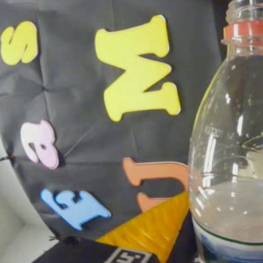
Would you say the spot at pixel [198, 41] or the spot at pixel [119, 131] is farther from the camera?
spot at pixel [119, 131]

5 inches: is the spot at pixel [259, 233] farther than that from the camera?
no

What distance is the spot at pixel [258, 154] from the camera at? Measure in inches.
3.3

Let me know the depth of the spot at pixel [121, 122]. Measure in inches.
38.4

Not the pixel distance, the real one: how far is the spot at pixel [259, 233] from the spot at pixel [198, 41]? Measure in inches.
31.3

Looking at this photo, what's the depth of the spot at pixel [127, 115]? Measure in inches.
37.6

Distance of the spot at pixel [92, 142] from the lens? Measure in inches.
41.8

